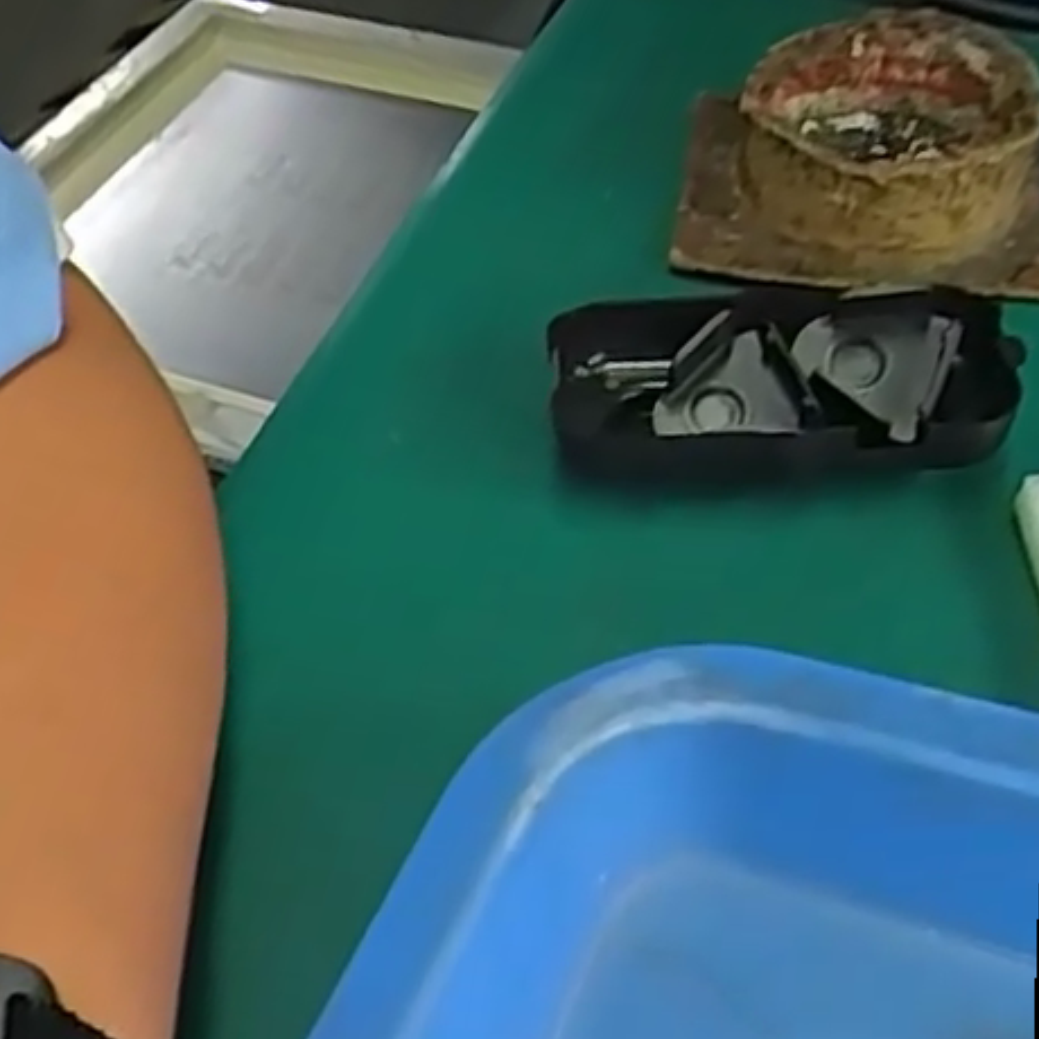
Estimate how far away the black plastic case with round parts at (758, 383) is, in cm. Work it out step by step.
Edges: (551, 395), (1018, 368)
True span ≈ 11.6 cm
Apparent span = √((1018 − 551)² + (395 − 368)²) = 468 px
Focal length ≈ 1340 px
Distance = focal length × true span ÷ apparent span = 1340 × 11.6 ÷ 468 = 33.2 cm
